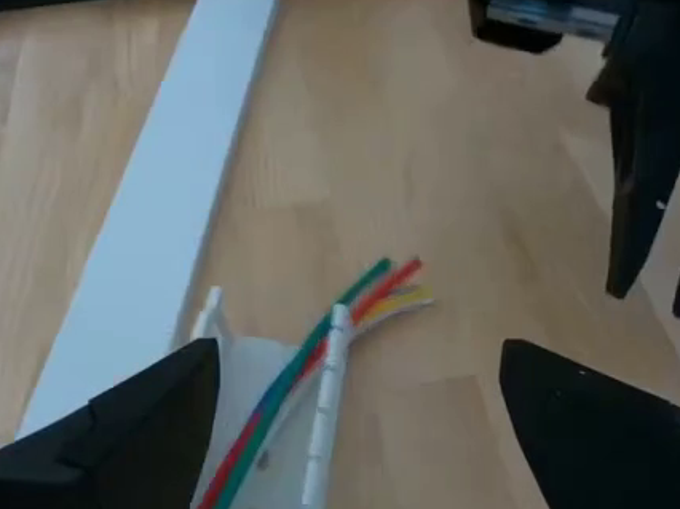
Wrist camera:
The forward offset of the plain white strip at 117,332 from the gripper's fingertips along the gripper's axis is 4.1 inches.
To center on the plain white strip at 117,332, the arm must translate left.
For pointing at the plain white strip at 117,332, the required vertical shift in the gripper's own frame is down.
